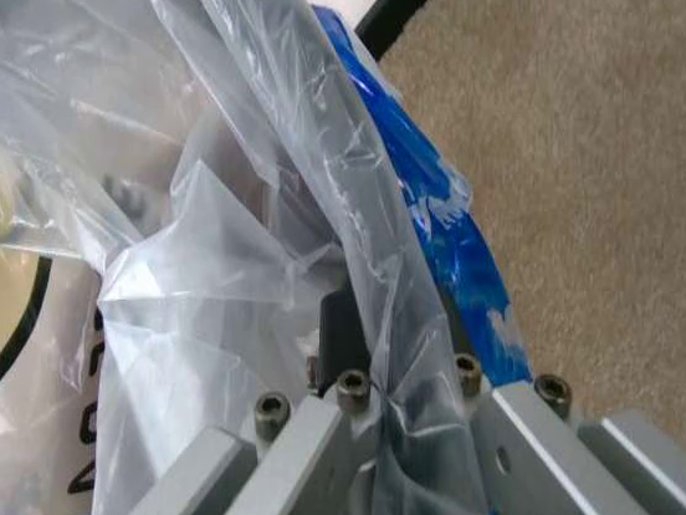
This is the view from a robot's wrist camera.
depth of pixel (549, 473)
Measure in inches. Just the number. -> 2.6
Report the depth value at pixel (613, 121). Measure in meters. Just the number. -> 0.355
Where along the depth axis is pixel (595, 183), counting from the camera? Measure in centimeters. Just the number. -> 35.2
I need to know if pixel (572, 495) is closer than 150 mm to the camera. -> yes
